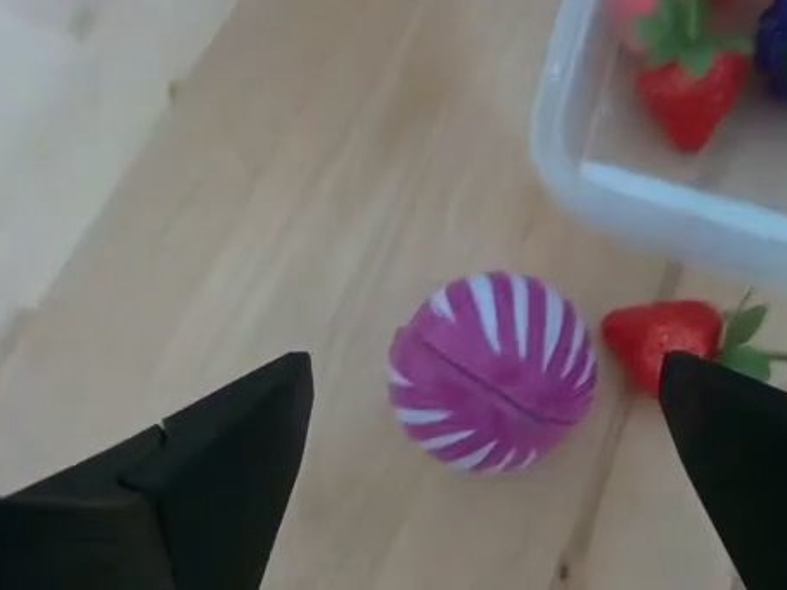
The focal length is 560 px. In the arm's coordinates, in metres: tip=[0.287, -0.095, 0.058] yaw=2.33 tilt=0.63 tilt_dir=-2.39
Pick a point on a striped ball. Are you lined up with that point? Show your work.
Striped ball: at (492, 371)
Going straight down, the gripper lands at: (482, 394)
Gap right in the image: about 0.002 m
Gap up in the image: about 0.005 m
Image right, in the arm's axes = (cos(yaw), sin(yaw)) = (cos(2.33), sin(2.33)) = (-0.688, 0.725)
Image up, in the arm's axes = (-sin(yaw), cos(yaw)) = (-0.725, -0.688)
Move = gap right * image right + gap up * image up = 0.002 * (-0.688, 0.725) + 0.005 * (-0.725, -0.688) = (-0.005, -0.002) m
Target = tip + move = (0.287, -0.095) + (-0.005, -0.002) = (0.282, -0.097) m
Length of the move = sqrt((-0.005)^2 + (-0.002)^2) = 0.005 m
Lined up (within 0.02 m)? 0.005 < 0.02, so yes
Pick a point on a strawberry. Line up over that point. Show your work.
Strawberry: at (670, 334)
Going straight down, the gripper lands at: (482, 394)
Gap right in the image: about 0.055 m
Gap up in the image: about 0.018 m
Image right, in the arm's axes = (cos(yaw), sin(yaw)) = (cos(2.33), sin(2.33)) = (-0.688, 0.725)
Image up, in the arm's axes = (-sin(yaw), cos(yaw)) = (-0.725, -0.688)
Move = gap right * image right + gap up * image up = 0.055 * (-0.688, 0.725) + 0.018 * (-0.725, -0.688) = (-0.051, 0.027) m
Target = tip + move = (0.287, -0.095) + (-0.051, 0.027) = (0.236, -0.068) m
Length of the move = sqrt((-0.051)^2 + 0.027^2) = 0.058 m
Lined up already (within 0.02 m)? 0.058 >= 0.02, so no
